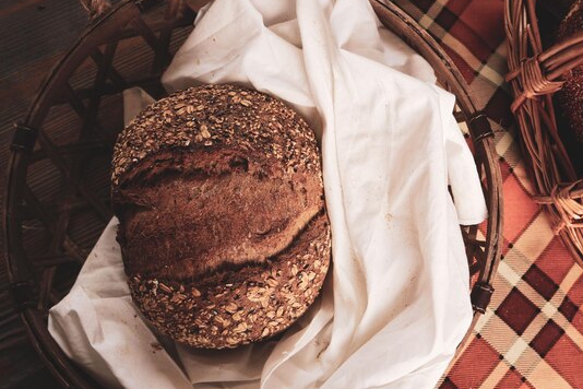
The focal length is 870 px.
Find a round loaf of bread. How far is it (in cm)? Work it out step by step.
Position in the image: (221, 214)
Edges: (205, 85), (236, 345)
Apparent size = sqrt((236 - 205)^2 + (345 - 85)^2) = 262 px
Real size ≈ 20.5 cm
Distance from the camera = focal length * real size / apparent size = 870 * 20.5 / 262 = 68.1 cm
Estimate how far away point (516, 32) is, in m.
0.760
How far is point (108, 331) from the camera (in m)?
0.710
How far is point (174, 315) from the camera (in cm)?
68.2
